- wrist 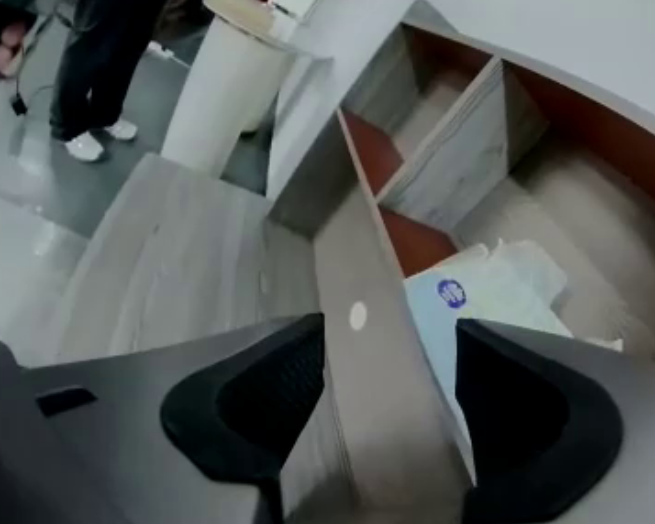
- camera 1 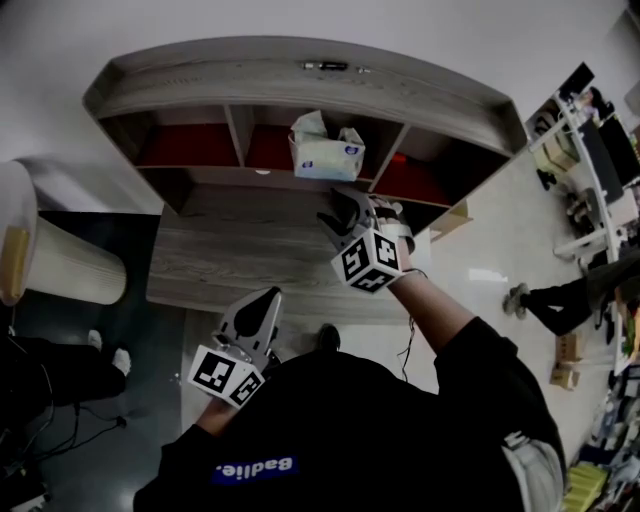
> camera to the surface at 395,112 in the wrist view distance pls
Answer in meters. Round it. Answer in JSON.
{"result_m": 0.51}
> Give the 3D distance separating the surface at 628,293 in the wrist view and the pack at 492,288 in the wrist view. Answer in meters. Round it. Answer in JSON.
{"result_m": 0.15}
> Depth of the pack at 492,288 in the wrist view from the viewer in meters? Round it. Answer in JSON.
{"result_m": 0.18}
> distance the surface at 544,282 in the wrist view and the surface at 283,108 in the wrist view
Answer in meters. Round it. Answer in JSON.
{"result_m": 1.85}
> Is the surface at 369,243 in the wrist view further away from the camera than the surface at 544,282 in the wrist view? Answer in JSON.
{"result": true}
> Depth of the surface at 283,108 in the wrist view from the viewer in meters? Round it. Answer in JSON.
{"result_m": 1.66}
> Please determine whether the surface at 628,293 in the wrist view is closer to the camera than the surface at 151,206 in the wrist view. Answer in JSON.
{"result": true}
